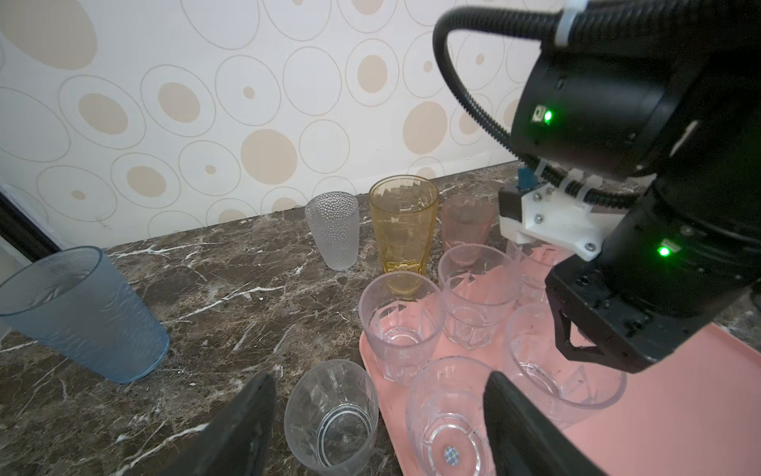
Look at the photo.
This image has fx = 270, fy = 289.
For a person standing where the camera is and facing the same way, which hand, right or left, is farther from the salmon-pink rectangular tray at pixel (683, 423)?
left

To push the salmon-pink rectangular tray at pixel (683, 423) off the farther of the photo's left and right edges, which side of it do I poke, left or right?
right

